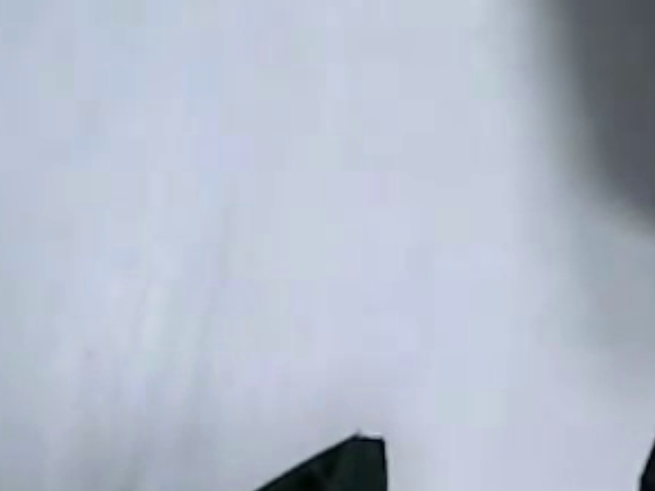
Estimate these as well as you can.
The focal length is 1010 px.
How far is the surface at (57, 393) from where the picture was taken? about 22.5 centimeters
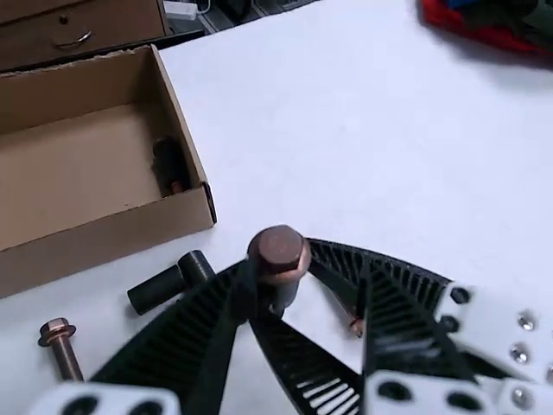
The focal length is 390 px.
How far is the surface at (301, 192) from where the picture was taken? about 31.0 centimeters
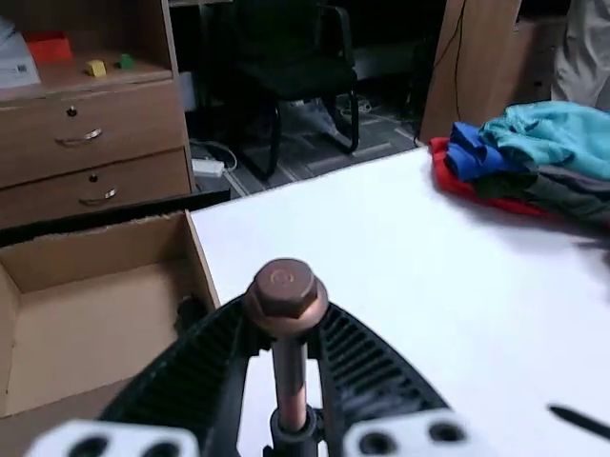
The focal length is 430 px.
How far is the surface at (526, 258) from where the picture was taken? about 42.4 centimeters
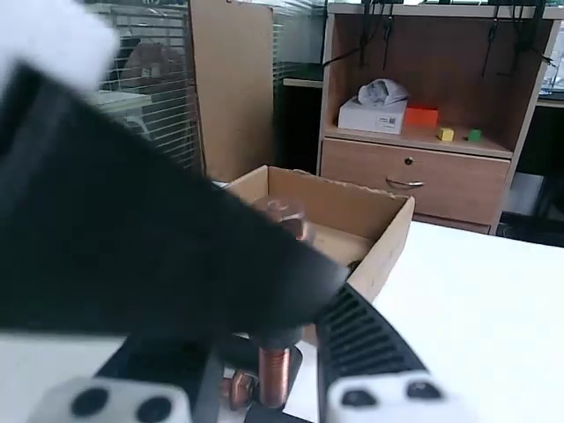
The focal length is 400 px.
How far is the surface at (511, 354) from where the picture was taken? about 26.1 centimeters
